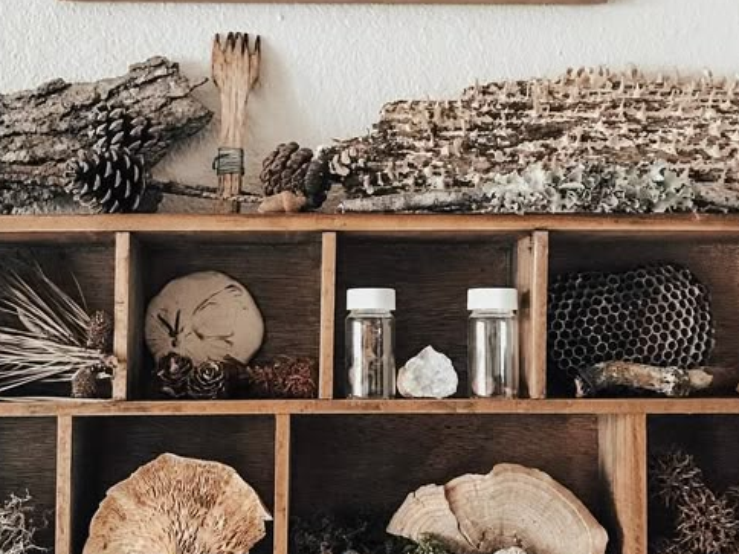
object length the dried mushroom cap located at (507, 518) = 12.9cm
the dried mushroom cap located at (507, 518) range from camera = 105.4cm
